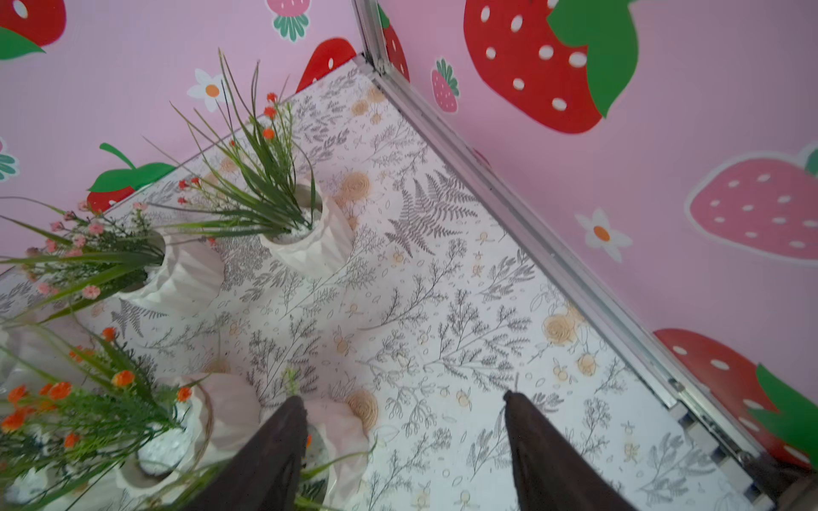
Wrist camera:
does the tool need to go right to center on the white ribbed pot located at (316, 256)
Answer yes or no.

No

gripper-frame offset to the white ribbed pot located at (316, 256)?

0.098 meters to the left, 0.058 meters down and 0.217 meters forward

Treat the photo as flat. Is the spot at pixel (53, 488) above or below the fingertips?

Below

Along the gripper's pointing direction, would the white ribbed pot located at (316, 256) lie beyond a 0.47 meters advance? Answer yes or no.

No

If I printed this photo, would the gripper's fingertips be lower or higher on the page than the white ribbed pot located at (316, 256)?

Lower

